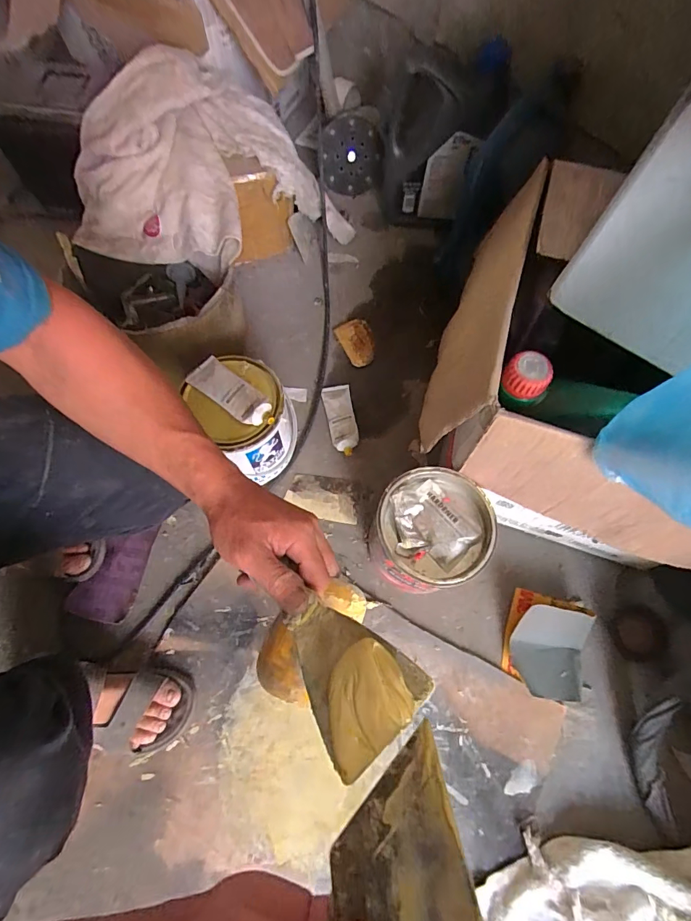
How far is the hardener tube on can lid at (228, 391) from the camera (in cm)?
57.9
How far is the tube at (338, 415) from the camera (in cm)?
75.0
